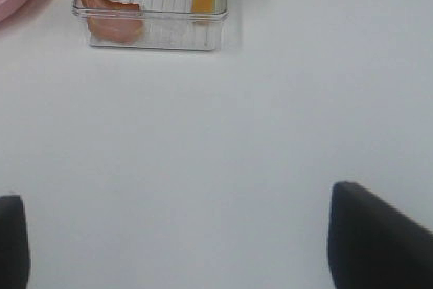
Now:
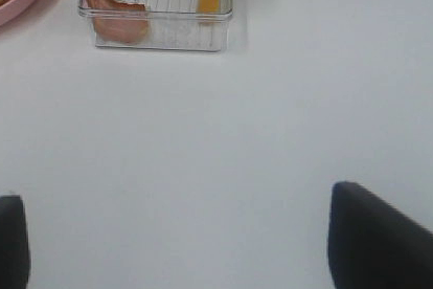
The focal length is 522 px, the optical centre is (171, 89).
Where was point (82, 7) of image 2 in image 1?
[76, 7]
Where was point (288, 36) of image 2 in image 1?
[282, 35]
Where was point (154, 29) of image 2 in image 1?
[148, 29]
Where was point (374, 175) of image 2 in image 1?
[369, 174]
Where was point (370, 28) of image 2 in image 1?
[365, 28]
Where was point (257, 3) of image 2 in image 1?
[252, 3]
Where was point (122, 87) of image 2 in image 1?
[117, 87]
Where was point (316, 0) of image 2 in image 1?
[310, 0]
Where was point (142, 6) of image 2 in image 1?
[137, 6]
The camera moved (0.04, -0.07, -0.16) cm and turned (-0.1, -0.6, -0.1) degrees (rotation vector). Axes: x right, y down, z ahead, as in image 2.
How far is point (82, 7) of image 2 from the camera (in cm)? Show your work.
In image 1: (76, 7)
Lens distortion: small
Without the rotation = (76, 7) rotated by (0.1, 0.6, 0.1) degrees = (82, 6)
Shift in y = 6 - 7 = -1 px, too small to triangulate
Depth ~ 44.7 cm
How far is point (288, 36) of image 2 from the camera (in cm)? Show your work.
In image 1: (282, 35)
Lens distortion: small
Without the rotation = (282, 35) rotated by (0.1, 0.6, 0.1) degrees = (288, 34)
Shift in y = 34 - 36 = -2 px, too small to triangulate
Depth ~ 48.3 cm
